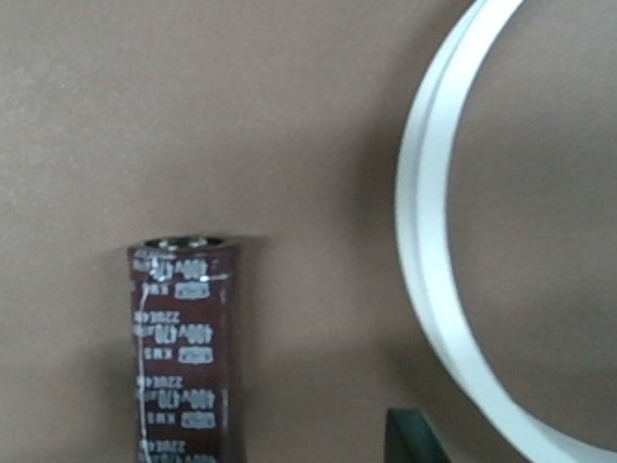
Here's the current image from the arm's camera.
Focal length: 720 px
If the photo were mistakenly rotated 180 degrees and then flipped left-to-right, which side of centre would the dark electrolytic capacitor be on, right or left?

left

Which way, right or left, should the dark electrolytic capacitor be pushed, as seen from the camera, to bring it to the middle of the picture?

right

